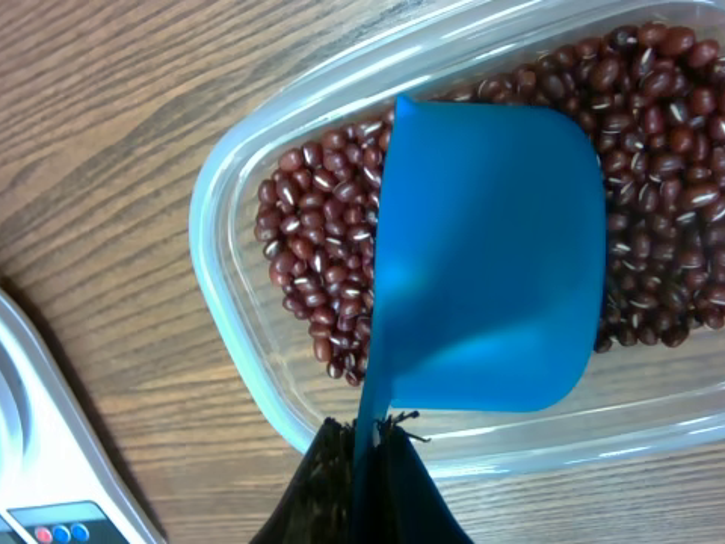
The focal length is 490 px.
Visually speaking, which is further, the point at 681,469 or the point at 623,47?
the point at 681,469

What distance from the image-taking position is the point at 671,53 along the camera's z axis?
0.116 m

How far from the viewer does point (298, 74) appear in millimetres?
184

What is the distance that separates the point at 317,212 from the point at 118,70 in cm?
12.0

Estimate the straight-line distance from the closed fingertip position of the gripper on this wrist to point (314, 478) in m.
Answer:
0.028

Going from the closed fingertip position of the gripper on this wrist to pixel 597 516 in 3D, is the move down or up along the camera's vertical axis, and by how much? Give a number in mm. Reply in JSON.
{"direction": "down", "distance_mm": 78}

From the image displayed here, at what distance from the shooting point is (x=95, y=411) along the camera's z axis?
271mm

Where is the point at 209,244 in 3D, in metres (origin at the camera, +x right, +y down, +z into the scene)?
(-0.041, -0.008, 0.134)

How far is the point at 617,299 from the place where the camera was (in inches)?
5.63

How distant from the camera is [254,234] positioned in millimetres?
150

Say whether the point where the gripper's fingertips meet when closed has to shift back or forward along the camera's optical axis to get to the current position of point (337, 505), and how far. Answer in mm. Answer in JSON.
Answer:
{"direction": "back", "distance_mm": 33}

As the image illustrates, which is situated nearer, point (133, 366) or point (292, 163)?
point (292, 163)

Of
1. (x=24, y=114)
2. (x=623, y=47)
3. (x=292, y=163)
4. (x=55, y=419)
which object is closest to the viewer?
(x=623, y=47)

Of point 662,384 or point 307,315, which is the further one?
point 662,384

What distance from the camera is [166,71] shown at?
0.196 metres

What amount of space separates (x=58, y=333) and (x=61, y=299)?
0.021 meters

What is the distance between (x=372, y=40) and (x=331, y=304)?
0.096 meters

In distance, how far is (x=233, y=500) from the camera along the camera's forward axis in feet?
0.890

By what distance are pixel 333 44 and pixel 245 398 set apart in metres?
0.167

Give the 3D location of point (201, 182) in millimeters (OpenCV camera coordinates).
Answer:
(-42, -24, 129)

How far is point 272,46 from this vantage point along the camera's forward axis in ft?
0.600

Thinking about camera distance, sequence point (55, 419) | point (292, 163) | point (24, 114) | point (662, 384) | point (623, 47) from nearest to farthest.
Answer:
point (623, 47)
point (292, 163)
point (662, 384)
point (24, 114)
point (55, 419)

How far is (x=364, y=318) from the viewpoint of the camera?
161mm

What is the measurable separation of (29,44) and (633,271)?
0.246m

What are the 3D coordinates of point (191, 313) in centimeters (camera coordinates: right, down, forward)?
(-8.1, 2.0, 23.4)

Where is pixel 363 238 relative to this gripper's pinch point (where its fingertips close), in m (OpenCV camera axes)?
(-0.002, -0.045, 0.053)

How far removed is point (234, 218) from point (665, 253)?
0.121 meters
